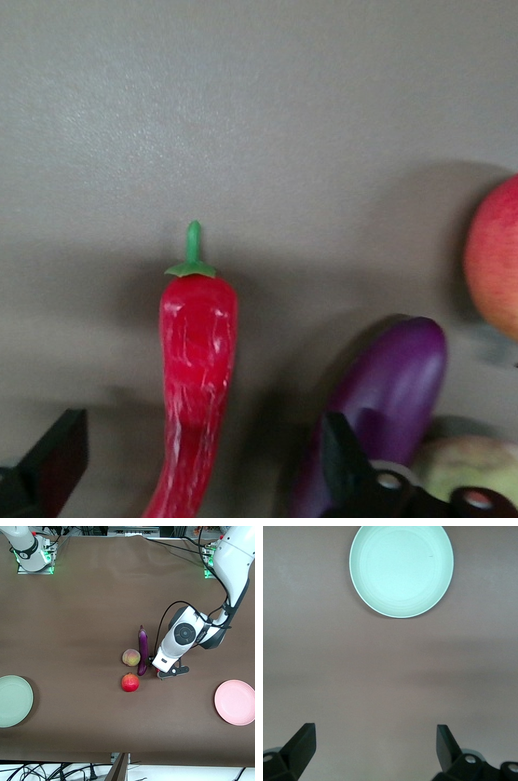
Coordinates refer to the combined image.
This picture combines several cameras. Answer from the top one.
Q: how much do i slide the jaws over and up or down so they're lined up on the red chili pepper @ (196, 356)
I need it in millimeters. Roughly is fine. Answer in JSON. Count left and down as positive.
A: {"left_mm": 3, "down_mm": -26}
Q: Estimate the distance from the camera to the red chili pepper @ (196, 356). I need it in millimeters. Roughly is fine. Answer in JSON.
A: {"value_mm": 162}
